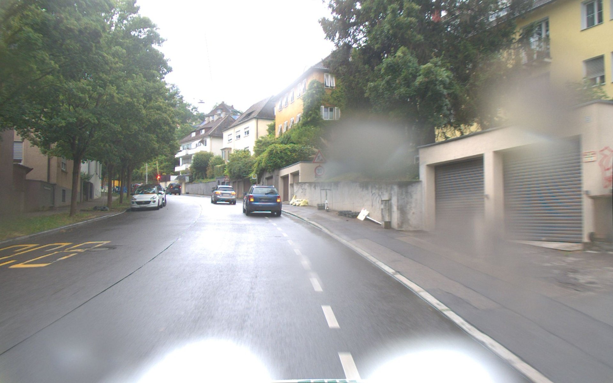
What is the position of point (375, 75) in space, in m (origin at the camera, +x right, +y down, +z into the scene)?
(2.69, -4.52, 21.58)

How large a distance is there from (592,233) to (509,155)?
148 inches

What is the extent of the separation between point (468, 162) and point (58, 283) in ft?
38.4

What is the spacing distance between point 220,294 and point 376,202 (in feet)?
44.1

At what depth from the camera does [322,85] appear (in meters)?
53.6

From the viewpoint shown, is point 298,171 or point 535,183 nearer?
point 535,183

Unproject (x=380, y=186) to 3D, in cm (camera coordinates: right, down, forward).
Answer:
(263, -7, 1967)

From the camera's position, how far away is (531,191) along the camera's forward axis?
1322 cm

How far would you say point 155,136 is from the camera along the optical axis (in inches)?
1452

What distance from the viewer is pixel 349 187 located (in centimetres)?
2476

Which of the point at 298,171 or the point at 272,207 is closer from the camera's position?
the point at 272,207

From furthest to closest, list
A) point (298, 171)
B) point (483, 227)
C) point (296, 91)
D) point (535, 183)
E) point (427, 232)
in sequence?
point (296, 91)
point (298, 171)
point (427, 232)
point (483, 227)
point (535, 183)

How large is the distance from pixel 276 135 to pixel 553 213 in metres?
55.2

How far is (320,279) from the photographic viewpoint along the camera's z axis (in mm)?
8682

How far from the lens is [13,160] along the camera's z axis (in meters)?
26.3

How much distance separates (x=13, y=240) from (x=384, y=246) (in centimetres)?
1024

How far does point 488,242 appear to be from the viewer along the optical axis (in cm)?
1326

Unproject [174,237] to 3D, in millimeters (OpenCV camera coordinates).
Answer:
(-3909, 1347, 14743)

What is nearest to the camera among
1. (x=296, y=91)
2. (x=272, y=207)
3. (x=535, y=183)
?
(x=535, y=183)

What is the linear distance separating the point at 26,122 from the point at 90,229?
4.13 metres

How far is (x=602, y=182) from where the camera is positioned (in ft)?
35.9

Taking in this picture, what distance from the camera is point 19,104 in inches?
624
